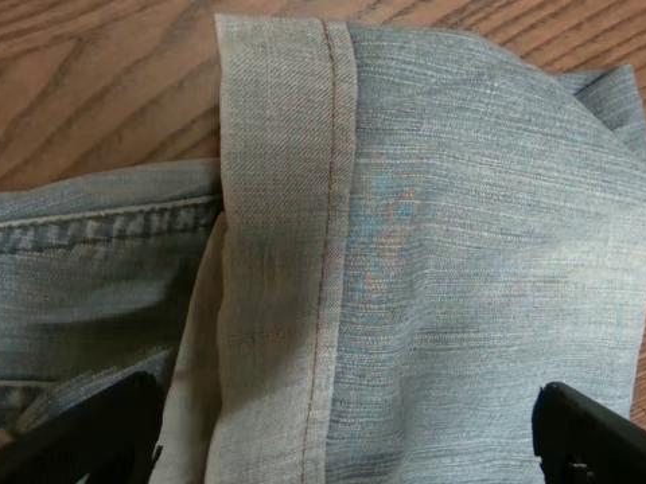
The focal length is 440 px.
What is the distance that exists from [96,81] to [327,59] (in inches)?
4.29

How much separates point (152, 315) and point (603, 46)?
21.4 cm

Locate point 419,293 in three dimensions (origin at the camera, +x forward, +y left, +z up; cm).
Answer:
(13.6, -3.0, -1.6)

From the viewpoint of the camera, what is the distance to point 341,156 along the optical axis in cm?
11.2

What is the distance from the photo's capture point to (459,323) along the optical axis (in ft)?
0.48

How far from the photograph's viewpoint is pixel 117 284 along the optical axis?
0.441 ft

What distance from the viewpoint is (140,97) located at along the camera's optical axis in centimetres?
17.4

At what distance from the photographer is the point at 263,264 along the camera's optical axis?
0.380 ft

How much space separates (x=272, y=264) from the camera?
4.59 inches

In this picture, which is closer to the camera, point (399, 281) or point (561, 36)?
point (399, 281)

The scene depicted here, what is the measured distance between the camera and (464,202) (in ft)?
0.43

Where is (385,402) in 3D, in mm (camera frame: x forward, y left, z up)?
(141, -21, -52)

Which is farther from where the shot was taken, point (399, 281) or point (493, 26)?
point (493, 26)

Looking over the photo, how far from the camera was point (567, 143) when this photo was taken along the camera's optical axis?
0.444 ft

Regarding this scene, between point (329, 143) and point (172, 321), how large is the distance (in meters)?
0.08

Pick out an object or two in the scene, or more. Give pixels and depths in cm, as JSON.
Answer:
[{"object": "paler hem", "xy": [277, 202], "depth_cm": 11.1}, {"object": "denim", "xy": [485, 242], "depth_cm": 13.8}]

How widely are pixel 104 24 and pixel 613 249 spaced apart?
21.0cm

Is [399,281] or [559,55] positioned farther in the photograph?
[559,55]
